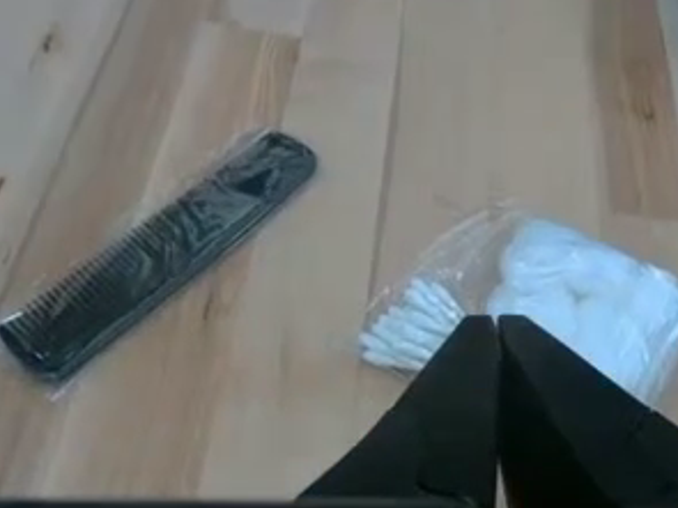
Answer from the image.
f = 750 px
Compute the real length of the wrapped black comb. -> 126 millimeters
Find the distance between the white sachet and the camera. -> 259 millimeters
